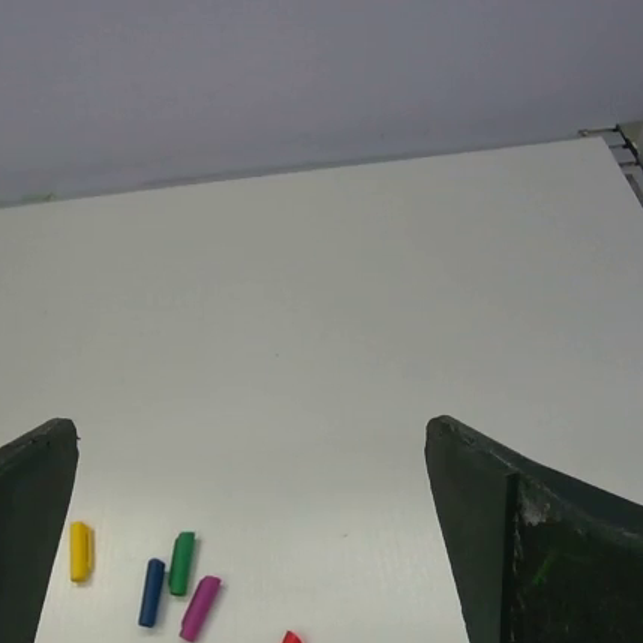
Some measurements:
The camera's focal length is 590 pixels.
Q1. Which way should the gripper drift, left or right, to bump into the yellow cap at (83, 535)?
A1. left

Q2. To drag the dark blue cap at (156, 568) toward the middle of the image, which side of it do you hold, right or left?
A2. right

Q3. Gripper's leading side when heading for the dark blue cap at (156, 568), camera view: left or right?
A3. left

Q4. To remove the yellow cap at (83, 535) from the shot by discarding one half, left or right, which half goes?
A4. left

